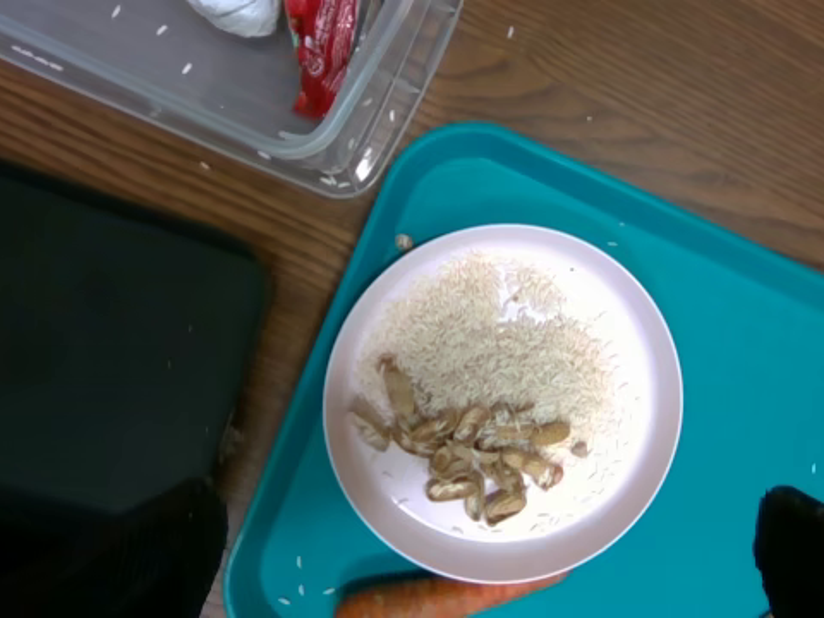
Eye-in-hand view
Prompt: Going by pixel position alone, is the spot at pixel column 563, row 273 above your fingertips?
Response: Yes.

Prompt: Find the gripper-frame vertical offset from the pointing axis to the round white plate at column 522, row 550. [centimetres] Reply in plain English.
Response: Nudge it 17.6 cm down.

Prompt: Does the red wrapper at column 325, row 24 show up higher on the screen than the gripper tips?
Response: Yes.

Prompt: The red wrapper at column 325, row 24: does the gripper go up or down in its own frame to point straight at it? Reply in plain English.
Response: To aim directly at the red wrapper at column 325, row 24, the end effector must shift, in its own frame, up.

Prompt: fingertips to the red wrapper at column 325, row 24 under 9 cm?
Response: no

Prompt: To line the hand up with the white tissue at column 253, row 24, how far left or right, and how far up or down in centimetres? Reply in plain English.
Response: Translate 11.1 cm to the left and 7.8 cm up.

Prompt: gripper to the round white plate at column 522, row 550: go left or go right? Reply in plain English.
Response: The answer is right.

